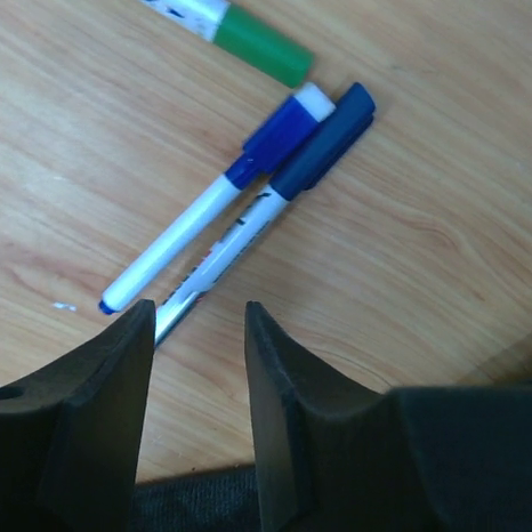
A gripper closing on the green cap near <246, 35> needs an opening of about 12 mm.
